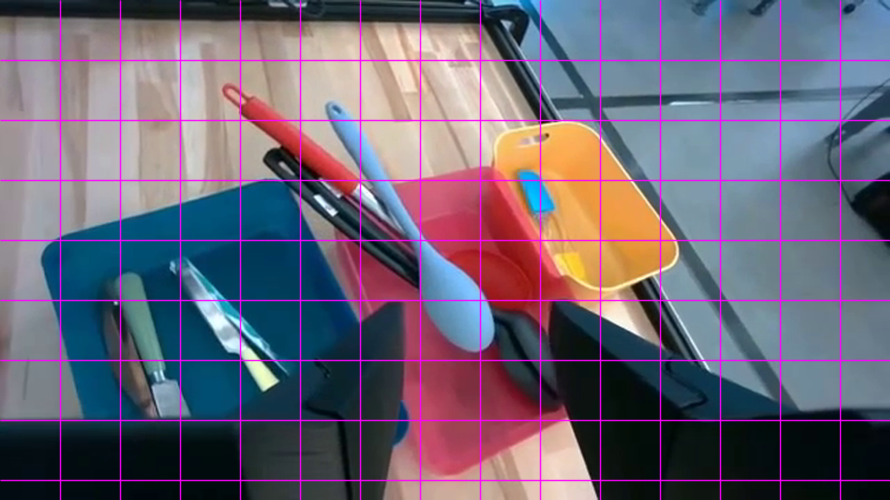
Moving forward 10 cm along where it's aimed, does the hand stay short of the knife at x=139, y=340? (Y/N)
Y
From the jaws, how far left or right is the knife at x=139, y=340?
Left 25.7 cm
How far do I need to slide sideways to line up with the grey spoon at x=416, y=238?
Left 3.5 cm
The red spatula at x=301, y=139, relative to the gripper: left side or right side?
Left
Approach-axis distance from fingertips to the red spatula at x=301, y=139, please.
28.9 cm
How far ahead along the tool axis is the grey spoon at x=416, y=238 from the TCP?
28.4 cm
